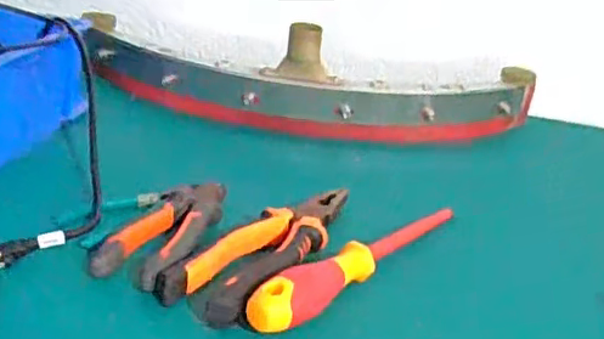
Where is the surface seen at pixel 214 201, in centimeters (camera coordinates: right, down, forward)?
(-6.9, 2.5, 55.1)

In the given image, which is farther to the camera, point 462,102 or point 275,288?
point 462,102

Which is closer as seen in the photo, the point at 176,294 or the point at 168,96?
the point at 176,294

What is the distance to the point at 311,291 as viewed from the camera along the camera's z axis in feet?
1.483

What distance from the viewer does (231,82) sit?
745mm

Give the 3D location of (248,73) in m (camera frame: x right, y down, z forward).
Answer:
(-0.056, -0.101, 0.731)

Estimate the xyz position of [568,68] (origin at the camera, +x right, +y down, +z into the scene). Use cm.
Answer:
(37.5, -14.2, 99.0)

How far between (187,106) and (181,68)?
41mm

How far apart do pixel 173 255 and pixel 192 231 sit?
3.8cm

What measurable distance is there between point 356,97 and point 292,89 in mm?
68

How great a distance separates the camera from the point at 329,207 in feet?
1.814

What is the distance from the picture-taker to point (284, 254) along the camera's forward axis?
487 millimetres

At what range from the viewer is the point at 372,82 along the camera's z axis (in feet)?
2.399

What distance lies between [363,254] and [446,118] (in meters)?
0.316

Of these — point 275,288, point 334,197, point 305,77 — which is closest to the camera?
point 275,288

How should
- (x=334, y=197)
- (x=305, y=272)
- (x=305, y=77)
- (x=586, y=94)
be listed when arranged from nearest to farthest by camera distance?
(x=305, y=272), (x=334, y=197), (x=305, y=77), (x=586, y=94)

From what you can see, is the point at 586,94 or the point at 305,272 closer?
the point at 305,272

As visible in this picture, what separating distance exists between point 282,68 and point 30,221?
0.301 meters

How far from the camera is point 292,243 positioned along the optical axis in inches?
19.37

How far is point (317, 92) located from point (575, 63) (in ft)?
1.498

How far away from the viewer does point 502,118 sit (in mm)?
794

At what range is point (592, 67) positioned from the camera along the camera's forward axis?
982mm

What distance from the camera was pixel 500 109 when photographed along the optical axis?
785mm
